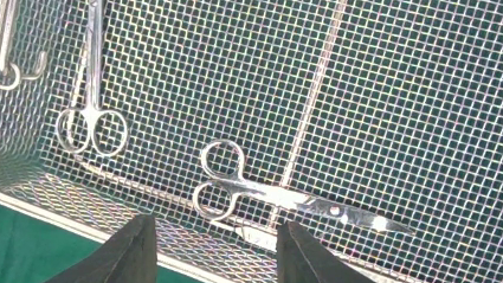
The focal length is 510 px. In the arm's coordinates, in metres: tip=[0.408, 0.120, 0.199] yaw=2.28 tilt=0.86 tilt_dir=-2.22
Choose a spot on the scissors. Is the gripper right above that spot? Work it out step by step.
Scissors: at (277, 195)
Where the gripper would land: (285, 187)
Offset right in the image ≈ -0.005 m
Offset up in the image ≈ -0.005 m
Image right, in the arm's axes = (cos(yaw), sin(yaw)) = (cos(2.28), sin(2.28)) = (-0.651, 0.759)
Image up, in the arm's axes = (-sin(yaw), cos(yaw)) = (-0.759, -0.651)
Move = offset right · image right + offset up · image up = -0.005 · (-0.651, 0.759) + (-0.005) · (-0.759, -0.651) = (0.007, -0.001) m
Target = tip + move = (0.408, 0.120) + (0.007, -0.001) = (0.415, 0.119) m
Distance to move = √(0.007² + (-0.001)²) = 0.007 m
Lined up (within 0.02 m)? 0.007 < 0.02, so yes
